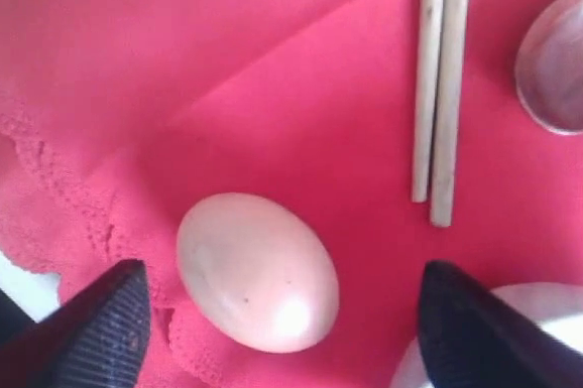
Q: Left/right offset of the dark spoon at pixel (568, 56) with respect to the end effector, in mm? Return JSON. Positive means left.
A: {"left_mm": -83}
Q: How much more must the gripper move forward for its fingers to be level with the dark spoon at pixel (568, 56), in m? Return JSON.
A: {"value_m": 0.047}
